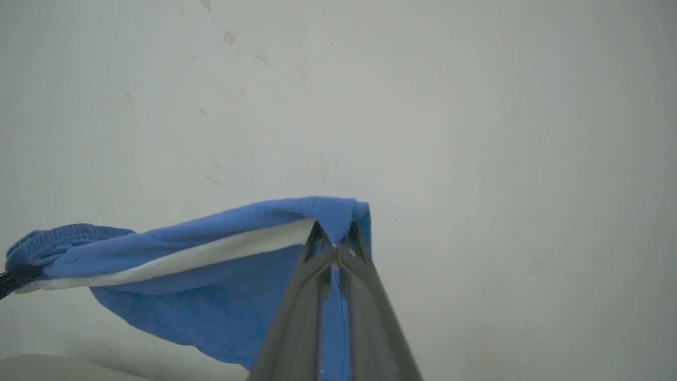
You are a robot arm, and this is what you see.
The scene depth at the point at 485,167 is 30.7 cm.
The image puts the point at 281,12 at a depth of 31.9 cm.
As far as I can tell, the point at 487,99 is 28.6 cm from the camera.
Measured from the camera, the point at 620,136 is 27.4 cm away.
